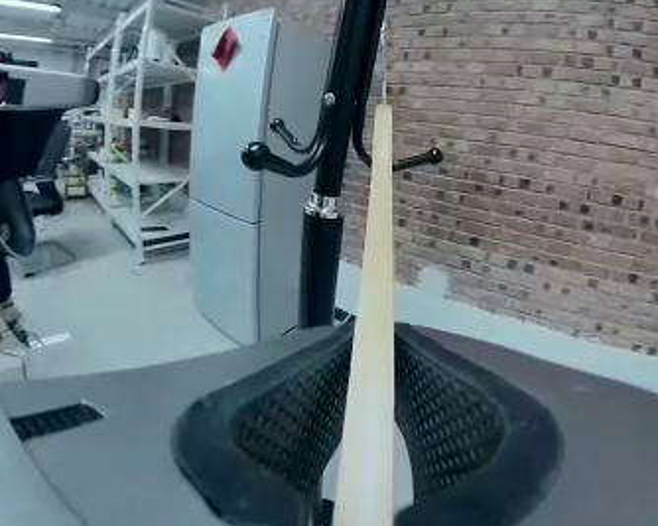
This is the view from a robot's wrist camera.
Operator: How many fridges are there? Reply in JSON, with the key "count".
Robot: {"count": 1}
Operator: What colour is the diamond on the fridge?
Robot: The diamond on the fridge is red.
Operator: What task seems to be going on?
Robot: The robot seems to be working at a black coat stand, perhaps to hang something up or take it down.
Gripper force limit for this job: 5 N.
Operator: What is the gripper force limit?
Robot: 5 N.
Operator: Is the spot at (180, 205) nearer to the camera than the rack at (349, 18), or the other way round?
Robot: The rack at (349, 18)
